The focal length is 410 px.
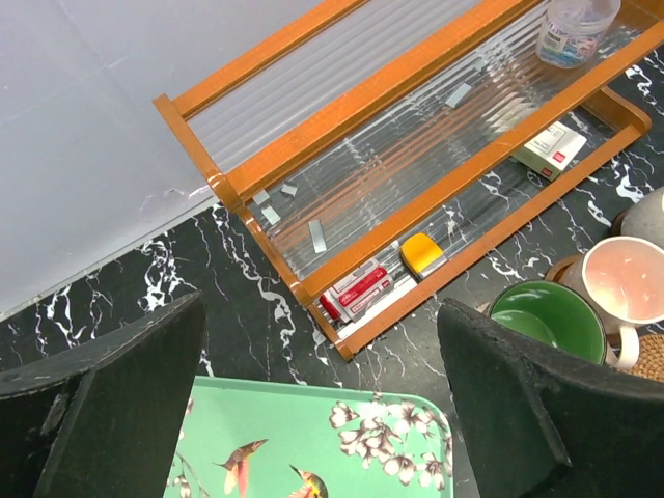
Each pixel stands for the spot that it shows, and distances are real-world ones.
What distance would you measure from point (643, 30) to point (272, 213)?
43.8 cm

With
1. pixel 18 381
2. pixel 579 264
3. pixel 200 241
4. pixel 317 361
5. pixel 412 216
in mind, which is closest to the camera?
pixel 18 381

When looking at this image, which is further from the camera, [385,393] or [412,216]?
[385,393]

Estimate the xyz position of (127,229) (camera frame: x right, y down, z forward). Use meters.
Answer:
(-0.292, -0.033, 0.599)

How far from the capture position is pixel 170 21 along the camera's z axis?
15.88 inches

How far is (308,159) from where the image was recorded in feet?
0.90

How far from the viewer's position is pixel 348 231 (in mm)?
392

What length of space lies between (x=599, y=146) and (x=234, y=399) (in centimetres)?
58.2

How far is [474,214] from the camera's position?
1.769 ft

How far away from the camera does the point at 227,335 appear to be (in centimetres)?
53.3

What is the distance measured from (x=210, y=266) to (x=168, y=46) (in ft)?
0.92

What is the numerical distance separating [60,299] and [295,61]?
20.16 inches

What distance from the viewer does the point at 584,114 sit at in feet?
1.85

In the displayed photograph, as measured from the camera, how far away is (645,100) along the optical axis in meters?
0.56

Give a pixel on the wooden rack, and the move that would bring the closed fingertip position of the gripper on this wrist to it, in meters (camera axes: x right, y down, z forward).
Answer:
(363, 104), offset (0.028, -0.118, 0.123)

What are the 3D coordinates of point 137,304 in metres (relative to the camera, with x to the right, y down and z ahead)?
(-0.263, 0.074, 0.569)

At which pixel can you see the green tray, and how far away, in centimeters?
[302, 427], 47.4 centimeters

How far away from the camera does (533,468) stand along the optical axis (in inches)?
3.13

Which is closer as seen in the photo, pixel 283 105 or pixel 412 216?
pixel 283 105
